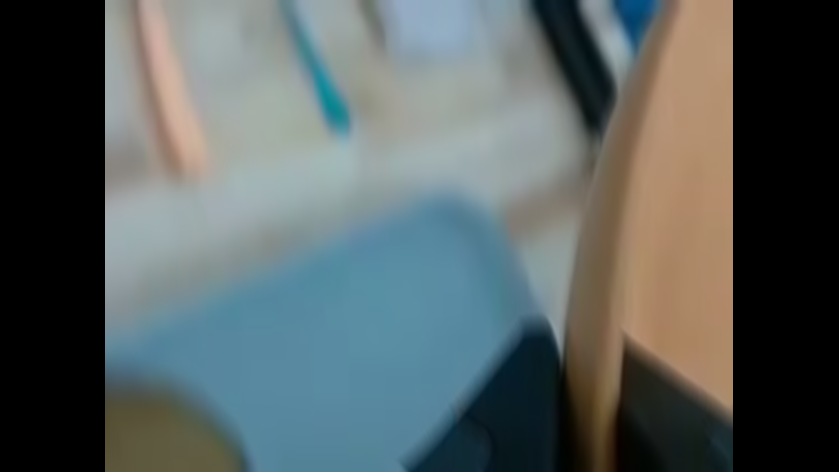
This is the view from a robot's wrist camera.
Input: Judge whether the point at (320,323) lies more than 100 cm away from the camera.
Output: no
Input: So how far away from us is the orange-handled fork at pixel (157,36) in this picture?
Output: 41.5 cm
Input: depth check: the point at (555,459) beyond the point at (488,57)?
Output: no
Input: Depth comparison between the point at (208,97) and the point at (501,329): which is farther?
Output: the point at (501,329)
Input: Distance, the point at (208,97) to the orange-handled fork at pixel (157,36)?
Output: 4.2 cm
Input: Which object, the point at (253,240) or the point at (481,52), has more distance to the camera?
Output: the point at (481,52)
